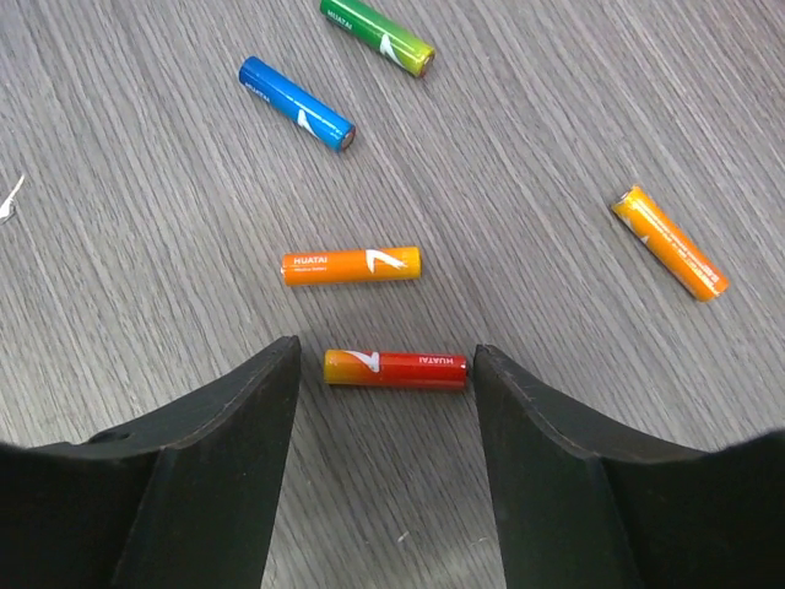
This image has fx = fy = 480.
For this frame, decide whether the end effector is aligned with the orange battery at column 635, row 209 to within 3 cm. no
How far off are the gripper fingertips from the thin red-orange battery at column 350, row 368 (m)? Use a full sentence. From the fingertips, the distance to the thin red-orange battery at column 350, row 368 comes to 0.012 m.
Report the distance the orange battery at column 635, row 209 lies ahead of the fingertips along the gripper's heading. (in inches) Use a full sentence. Looking down the gripper's axis, the fingertips are behind the orange battery at column 635, row 209 by 1.4 in.
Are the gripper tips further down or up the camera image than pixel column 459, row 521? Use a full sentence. In the camera image, the gripper tips appear further up.
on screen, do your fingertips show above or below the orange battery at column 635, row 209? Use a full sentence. In the picture, the fingertips are below the orange battery at column 635, row 209.
